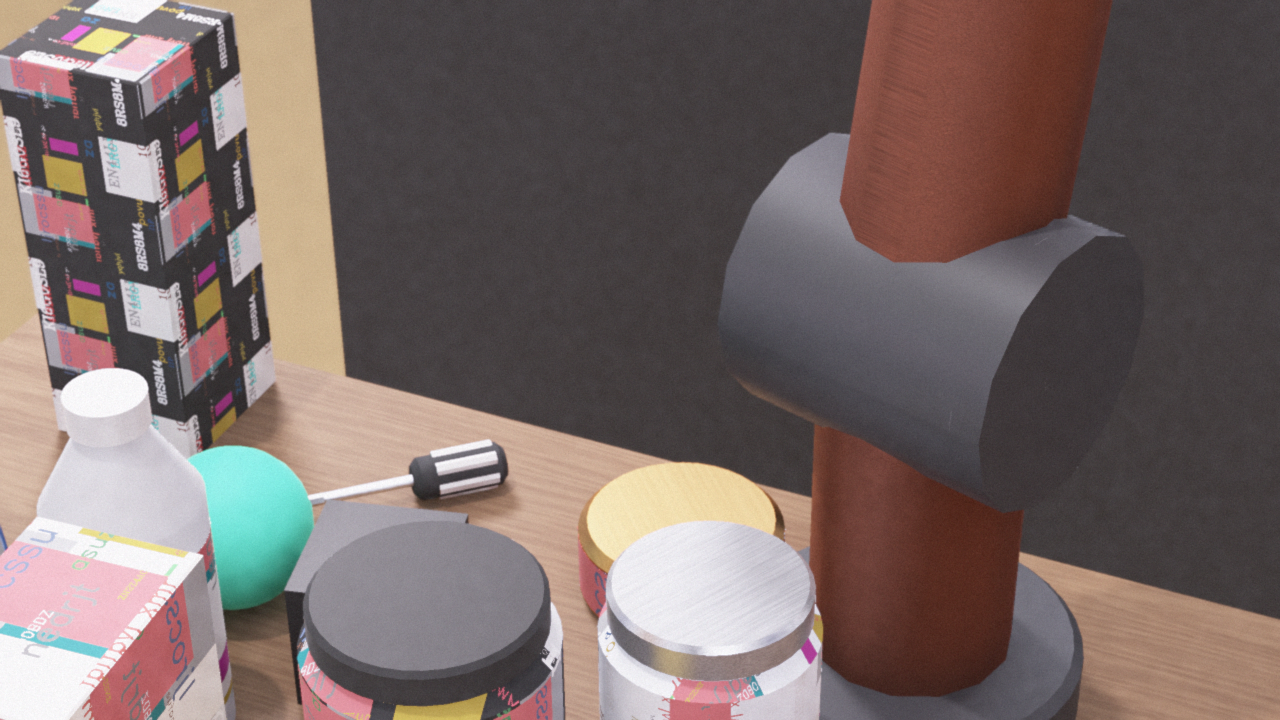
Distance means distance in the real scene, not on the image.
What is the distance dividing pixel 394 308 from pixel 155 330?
1.450ft

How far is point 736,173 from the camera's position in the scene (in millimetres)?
1302

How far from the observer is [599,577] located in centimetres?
95.1

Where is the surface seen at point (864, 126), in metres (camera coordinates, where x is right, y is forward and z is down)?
(0.075, 0.786, -0.078)

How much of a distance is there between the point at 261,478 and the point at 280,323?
1.90 metres

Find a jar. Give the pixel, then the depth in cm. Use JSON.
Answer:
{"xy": [431, 629], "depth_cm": 76.2}

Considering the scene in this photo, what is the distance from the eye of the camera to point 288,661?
95.0 cm

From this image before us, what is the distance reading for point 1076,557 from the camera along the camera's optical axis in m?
1.34

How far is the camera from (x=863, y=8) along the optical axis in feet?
3.99

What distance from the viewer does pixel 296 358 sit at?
9.066ft

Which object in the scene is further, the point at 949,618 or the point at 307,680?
the point at 949,618

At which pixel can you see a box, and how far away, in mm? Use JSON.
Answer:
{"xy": [141, 207], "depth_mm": 989}

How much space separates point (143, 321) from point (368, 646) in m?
0.32

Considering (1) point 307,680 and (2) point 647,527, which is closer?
(1) point 307,680

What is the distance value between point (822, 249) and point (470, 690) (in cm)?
19.0

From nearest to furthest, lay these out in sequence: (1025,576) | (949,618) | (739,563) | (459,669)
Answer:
(459,669) → (739,563) → (949,618) → (1025,576)

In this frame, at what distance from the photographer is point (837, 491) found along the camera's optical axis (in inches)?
33.31

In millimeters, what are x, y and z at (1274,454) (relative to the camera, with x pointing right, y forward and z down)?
(335, 1251, 50)

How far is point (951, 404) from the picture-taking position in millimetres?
772
